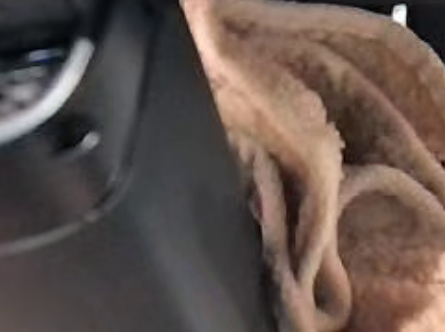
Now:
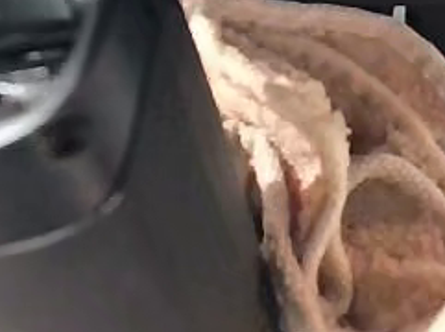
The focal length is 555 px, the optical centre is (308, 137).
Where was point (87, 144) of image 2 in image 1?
on the gripper
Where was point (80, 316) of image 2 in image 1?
on the gripper
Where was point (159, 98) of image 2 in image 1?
on the gripper
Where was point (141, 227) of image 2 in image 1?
on the gripper
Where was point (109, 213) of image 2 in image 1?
on the gripper
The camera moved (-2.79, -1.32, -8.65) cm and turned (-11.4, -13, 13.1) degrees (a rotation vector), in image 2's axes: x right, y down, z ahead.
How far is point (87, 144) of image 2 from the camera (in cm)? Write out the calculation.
Match in image 1: it moves with the camera, so can't triangulate
Depth ≈ 5.9 cm
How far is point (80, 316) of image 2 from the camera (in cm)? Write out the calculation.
Match in image 1: it moves with the camera, so can't triangulate
Depth ≈ 6.9 cm
